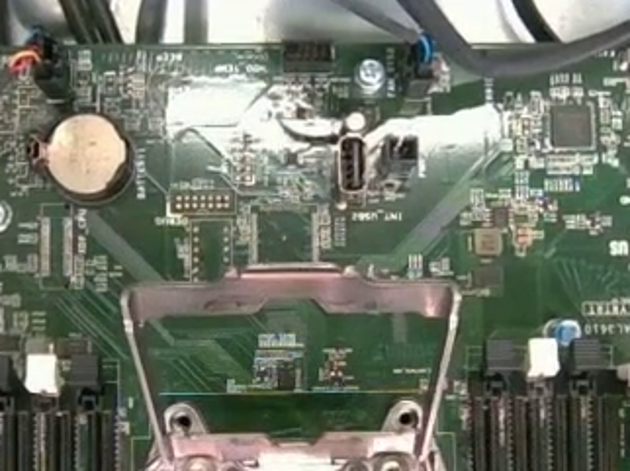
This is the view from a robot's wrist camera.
Prompt: depth from camera for the coin battery
Response: Maybe 18.9 centimeters.

Prompt: What's the minimum gripper opening that fits around the coin battery?
Response: I'd put it at 2.3 centimeters.

Prompt: dist the green motherboard at (589, 231) to the coin battery at (85, 153)?
Response: Roughly 12.7 centimeters.

